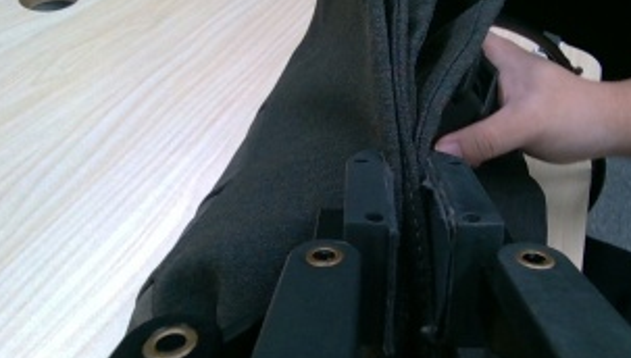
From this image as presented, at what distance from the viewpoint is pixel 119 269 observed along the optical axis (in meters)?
0.281

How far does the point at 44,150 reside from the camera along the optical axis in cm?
33.4

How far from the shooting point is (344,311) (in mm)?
60

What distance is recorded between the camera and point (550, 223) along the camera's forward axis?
318 millimetres

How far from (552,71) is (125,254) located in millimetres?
278

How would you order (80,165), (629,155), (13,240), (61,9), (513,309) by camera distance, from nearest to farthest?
1. (513,309)
2. (629,155)
3. (13,240)
4. (80,165)
5. (61,9)

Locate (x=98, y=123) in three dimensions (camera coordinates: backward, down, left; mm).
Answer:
(-352, -41, 158)

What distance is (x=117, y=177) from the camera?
0.322m

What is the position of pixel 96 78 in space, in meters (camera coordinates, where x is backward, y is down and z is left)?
(-0.383, -0.082, 0.175)

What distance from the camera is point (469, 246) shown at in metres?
0.076

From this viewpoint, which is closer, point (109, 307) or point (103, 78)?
point (109, 307)

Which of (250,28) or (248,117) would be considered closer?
(248,117)

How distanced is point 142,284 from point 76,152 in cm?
11.8

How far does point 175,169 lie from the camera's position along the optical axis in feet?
1.083

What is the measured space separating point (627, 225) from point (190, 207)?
44.89 inches

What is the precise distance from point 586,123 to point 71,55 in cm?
39.7

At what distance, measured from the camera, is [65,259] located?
284 mm

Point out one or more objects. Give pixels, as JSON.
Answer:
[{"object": "cloth", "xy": [342, 105]}]
